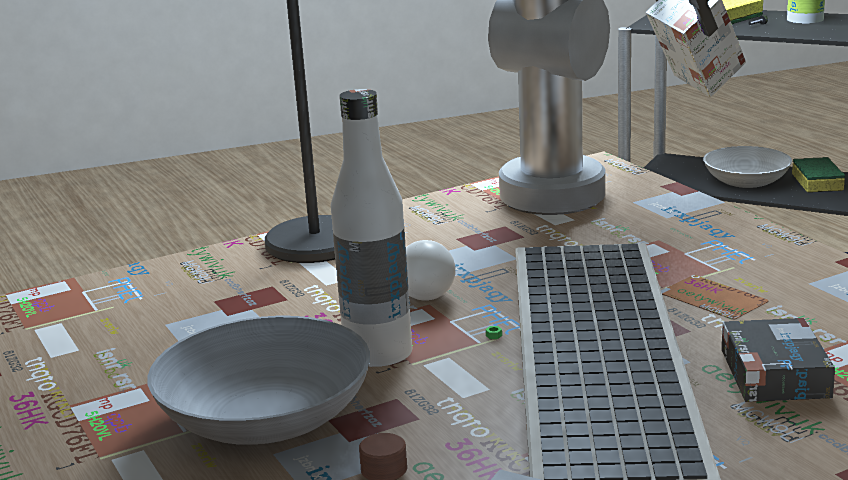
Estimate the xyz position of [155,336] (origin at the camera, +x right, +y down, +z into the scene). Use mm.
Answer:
(-245, 88, 1146)

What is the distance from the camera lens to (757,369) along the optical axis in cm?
96.8

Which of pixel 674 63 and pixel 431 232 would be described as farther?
pixel 674 63

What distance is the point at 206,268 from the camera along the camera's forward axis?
50.69 inches

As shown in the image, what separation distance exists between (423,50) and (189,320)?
125.00 inches

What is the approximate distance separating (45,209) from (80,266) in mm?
506

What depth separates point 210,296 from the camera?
122.2 cm

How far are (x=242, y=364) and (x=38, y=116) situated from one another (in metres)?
3.145

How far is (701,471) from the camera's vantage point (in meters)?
0.862

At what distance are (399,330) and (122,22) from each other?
10.221 ft

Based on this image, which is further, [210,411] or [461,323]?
[461,323]

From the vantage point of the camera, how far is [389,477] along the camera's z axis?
0.900 metres

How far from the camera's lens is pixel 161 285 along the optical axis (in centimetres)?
125.4

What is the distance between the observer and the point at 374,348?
1.061 metres

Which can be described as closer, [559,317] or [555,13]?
[559,317]

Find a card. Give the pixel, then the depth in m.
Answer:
(714,297), 1.154 m

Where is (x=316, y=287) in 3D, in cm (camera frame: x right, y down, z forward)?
(-10.5, 4.6, 122.8)

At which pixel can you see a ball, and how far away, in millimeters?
(429, 269), 1152 millimeters

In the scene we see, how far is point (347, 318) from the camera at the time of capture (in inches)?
41.78
